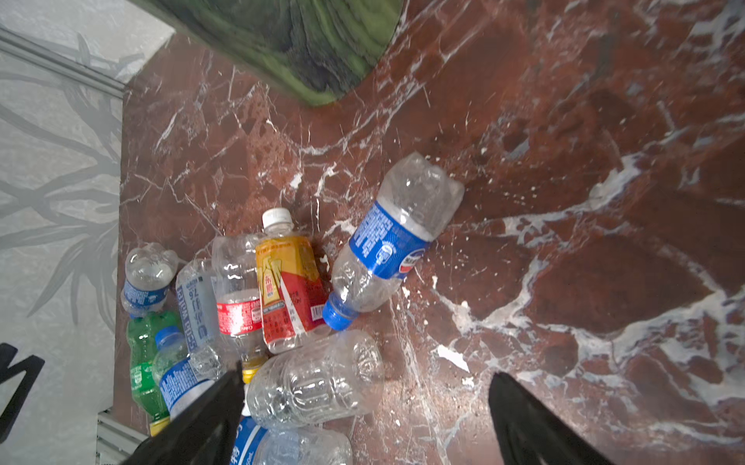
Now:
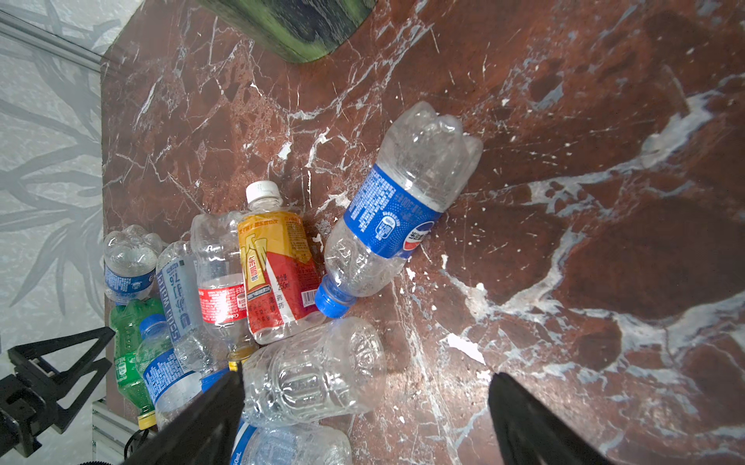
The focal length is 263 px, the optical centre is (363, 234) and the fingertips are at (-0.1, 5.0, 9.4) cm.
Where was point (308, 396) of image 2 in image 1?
[316, 398]
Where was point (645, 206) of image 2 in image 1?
[593, 240]
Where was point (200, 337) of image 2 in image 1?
[216, 347]
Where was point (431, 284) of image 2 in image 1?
[423, 301]
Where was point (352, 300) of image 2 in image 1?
[355, 315]
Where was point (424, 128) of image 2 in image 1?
[416, 175]
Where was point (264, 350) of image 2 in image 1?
[275, 359]
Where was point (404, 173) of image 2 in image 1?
[400, 210]
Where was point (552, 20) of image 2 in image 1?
[519, 88]
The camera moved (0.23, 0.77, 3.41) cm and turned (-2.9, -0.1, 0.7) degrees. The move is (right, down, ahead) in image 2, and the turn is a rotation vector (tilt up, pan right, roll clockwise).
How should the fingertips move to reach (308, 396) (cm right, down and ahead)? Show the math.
In image 1: (316, 398)
Lens distortion: small, but non-square pixels can throw off triangulation
Depth by eye ~ 18.1 cm
Right of the camera ~ -3.7 cm
Down from the camera ~ 10.4 cm
Offset = (right, down, depth) - fingertips = (-3.7, 10.4, 18.1) - (-0.1, 5.0, 9.4) = (-3.6, 5.4, 8.7) cm
Between the fingers? no
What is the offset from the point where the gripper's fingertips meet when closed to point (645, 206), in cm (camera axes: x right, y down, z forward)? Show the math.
In image 1: (593, 240)
Lens distortion: small
Corrected for the turn = (593, 240) rotated by (2.9, 0.1, -0.7) degrees = (594, 224)
Disparity in x = 594 - 645 = -51 px
Pixels from centre = 594 - 363 = 231 px
Depth = (focal length * move right - pixels from centre * move ahead) / disparity = (263 * 0.23 - 231 * 3.41) / (-51) = (60.49 - 787.71) / (-51) = -727.22 / (-51) = 14.3 cm
Right of the camera = (x - centre x) * depth / focal length = (645 - 363) * 14.3 / 263 = 15.3 cm
Down from the camera = (y - centre y) * depth / focal length = (206 - 234) * 14.3 / 263 = -1.5 cm
Offset = (right, down, depth) - fingertips = (15.3, -1.5, 14.3) - (-0.1, 5.0, 9.4) = (15.4, -6.5, 4.9) cm
Between the fingers? no
